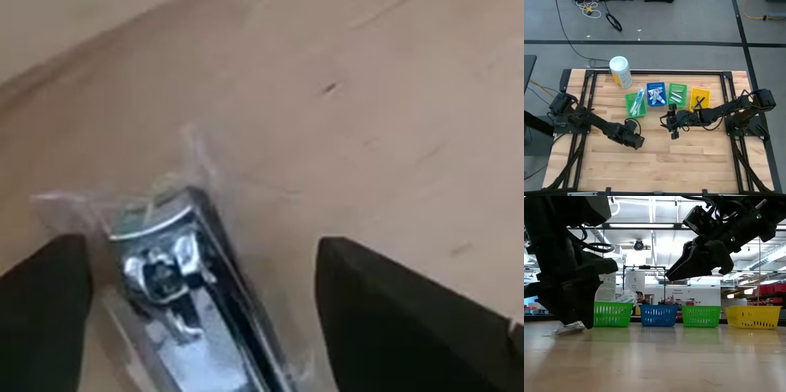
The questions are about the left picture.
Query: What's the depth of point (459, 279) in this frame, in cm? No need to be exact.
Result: 13 cm
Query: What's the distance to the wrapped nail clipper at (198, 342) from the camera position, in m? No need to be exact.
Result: 0.11 m
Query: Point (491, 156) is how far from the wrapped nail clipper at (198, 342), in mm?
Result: 58 mm
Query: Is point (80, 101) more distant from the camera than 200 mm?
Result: nope
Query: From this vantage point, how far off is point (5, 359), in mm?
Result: 67 mm
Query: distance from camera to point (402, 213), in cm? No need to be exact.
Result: 12 cm
